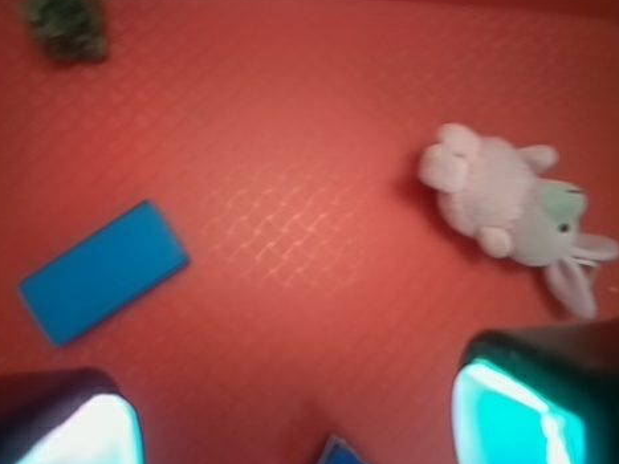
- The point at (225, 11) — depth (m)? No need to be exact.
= 0.20
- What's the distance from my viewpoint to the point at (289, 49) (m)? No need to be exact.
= 0.21
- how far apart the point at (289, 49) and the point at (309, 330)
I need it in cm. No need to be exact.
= 13
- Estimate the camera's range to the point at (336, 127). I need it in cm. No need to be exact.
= 21
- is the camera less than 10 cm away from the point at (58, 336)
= nope
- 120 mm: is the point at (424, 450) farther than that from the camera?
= yep
